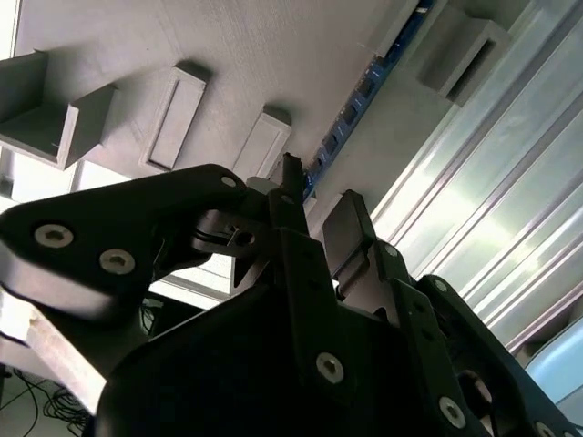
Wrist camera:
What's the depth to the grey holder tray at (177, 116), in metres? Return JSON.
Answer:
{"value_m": 0.183}
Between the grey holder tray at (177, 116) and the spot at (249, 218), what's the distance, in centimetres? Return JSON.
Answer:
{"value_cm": 10.0}
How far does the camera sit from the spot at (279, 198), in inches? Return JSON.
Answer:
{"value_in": 4.8}
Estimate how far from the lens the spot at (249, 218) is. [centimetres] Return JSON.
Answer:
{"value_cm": 10.9}
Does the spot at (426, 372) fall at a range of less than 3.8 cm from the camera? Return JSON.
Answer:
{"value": false}
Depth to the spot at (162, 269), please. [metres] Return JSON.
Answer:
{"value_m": 0.097}
